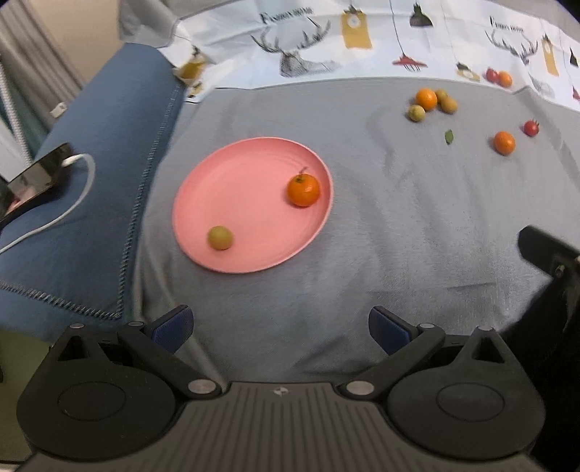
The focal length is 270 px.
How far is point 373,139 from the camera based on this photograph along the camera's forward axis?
35.9cm

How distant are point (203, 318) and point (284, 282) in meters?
0.099

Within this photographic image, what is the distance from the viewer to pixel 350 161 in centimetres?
34.8

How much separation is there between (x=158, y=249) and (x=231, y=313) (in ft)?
0.412

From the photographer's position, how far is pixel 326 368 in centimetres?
24.7

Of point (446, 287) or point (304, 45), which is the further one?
point (304, 45)

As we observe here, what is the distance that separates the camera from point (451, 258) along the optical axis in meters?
0.262

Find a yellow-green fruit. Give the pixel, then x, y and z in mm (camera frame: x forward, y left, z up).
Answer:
(220, 237), at (303, 72, 5)

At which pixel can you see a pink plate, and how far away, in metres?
(232, 181), 0.355 metres

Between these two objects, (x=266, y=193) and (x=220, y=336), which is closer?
(x=220, y=336)

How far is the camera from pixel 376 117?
1.245 ft

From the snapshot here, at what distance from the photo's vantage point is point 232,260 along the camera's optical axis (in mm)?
303

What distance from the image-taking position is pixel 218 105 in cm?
44.9

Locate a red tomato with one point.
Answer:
(531, 127)

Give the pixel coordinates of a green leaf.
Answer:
[448, 136]

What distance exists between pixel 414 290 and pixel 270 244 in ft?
0.550

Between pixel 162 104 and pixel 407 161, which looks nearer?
pixel 407 161

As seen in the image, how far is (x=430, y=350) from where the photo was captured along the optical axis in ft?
0.244

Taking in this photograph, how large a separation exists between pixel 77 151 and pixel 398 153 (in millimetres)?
434

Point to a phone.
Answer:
(34, 174)

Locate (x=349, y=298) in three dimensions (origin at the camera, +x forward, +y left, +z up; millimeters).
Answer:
(268, -68, -58)

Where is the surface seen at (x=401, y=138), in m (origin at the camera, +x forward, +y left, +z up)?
(0.350, -0.175, 0.153)

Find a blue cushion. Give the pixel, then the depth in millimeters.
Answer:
(115, 163), 297 millimeters
